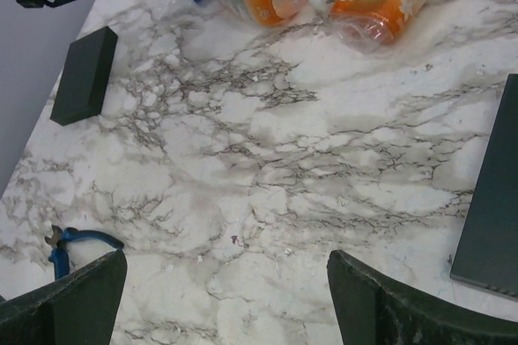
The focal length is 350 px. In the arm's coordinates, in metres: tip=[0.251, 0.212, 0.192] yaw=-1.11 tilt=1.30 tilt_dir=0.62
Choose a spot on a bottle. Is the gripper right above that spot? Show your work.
Bottle: at (368, 24)
Where the gripper would land: (334, 305)
Gap right in the image ≈ 0.073 m
Gap up in the image ≈ 0.248 m
Image right, in the arm's axes = (cos(yaw), sin(yaw)) = (cos(-1.11), sin(-1.11)) = (0.445, -0.896)
Image up, in the arm's axes = (-sin(yaw), cos(yaw)) = (0.896, 0.445)
Move = gap right * image right + gap up * image up = 0.073 * (0.445, -0.896) + 0.248 * (0.896, 0.445) = (0.255, 0.045) m
New position = tip + move = (0.251, 0.212) + (0.255, 0.045) = (0.506, 0.257) m
Length of the move = sqrt(0.255^2 + 0.045^2) = 0.259 m
Lined up (within 0.02 m)? 0.259 >= 0.02, so no
